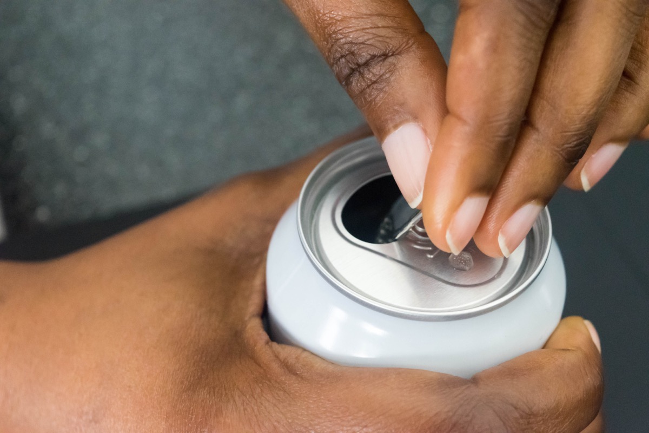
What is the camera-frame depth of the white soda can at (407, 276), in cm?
24.0
